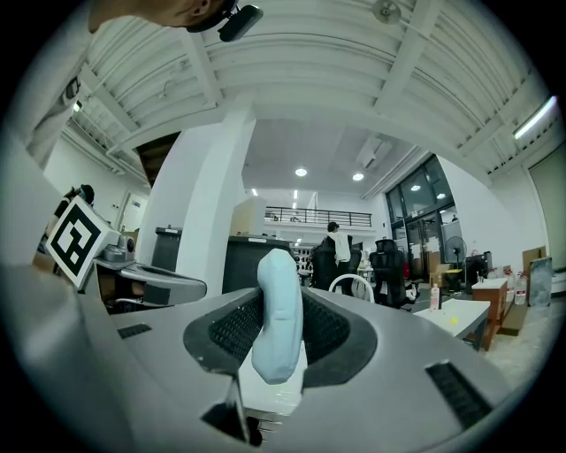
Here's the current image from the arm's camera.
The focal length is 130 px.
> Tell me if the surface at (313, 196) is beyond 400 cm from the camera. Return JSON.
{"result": true}
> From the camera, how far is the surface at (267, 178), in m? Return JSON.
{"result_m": 6.556}
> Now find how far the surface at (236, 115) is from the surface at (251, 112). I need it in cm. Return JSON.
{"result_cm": 20.2}
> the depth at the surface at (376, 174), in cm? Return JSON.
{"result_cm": 524.9}
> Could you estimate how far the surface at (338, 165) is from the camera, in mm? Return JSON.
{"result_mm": 5213}
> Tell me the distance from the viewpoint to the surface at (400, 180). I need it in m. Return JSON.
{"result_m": 4.493}
